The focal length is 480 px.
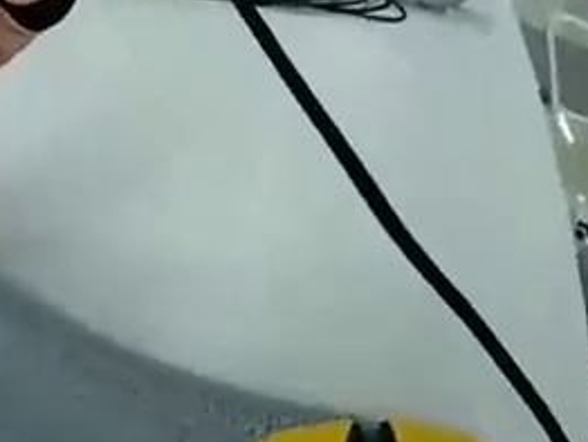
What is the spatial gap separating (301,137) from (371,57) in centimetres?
14.7

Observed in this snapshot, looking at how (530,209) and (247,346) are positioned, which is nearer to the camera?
(247,346)

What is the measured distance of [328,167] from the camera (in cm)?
27.3

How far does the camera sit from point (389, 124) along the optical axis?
31.2 cm

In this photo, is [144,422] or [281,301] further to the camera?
[281,301]

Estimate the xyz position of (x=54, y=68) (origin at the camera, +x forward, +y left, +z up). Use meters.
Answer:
(0.347, 0.204, 0.121)

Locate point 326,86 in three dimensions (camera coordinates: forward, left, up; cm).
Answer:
(34.4, -2.2, 9.9)

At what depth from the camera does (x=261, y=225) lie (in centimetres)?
23.5

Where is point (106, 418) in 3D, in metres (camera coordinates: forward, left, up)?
(0.157, 0.072, -0.072)

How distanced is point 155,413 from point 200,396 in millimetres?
19

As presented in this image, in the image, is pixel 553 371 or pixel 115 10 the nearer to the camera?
pixel 553 371

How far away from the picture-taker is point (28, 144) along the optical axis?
0.272 metres

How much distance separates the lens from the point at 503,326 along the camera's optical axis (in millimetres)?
197

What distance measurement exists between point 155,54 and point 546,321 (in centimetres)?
34.3

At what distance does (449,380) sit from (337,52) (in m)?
0.299

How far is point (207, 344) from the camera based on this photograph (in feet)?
0.608

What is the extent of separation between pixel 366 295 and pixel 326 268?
23 millimetres

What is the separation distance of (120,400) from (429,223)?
0.173 meters

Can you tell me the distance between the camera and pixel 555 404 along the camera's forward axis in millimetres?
167

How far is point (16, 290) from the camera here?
0.194 m

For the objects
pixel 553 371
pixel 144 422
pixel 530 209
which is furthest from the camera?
pixel 530 209

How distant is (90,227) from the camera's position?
0.742 feet

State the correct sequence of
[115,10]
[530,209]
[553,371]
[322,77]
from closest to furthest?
1. [553,371]
2. [530,209]
3. [322,77]
4. [115,10]
